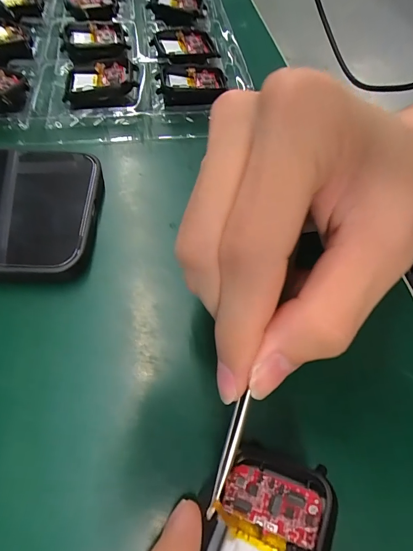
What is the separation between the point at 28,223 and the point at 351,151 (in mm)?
553

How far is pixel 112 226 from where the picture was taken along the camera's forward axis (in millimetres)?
251

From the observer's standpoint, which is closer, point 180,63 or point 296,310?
point 296,310

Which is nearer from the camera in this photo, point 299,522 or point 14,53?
point 299,522

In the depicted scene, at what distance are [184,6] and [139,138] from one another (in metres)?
0.17

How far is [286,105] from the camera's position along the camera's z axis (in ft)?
0.32

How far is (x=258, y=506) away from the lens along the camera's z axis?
0.11m

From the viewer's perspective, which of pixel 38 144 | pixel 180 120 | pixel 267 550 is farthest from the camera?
pixel 180 120

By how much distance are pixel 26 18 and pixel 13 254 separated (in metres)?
0.39

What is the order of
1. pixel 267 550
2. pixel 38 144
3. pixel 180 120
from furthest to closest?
pixel 180 120, pixel 38 144, pixel 267 550

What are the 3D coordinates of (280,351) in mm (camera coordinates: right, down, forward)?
(23, 23, 107)

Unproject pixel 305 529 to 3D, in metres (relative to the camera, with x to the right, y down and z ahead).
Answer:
(0.028, 0.073, 0.100)

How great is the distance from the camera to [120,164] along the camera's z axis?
0.23 metres

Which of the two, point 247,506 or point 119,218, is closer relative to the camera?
point 247,506

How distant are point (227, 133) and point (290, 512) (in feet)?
0.39

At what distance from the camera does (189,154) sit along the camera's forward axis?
0.737 feet

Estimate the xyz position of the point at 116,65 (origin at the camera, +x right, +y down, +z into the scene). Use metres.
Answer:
(-0.060, -0.140, 0.232)

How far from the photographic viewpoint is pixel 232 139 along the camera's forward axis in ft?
0.37

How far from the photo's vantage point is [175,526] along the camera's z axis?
0.10 meters

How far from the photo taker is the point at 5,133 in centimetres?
20.8

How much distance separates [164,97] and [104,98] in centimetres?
3.8

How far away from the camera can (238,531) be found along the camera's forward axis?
106 millimetres

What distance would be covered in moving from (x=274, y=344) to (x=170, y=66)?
220 millimetres
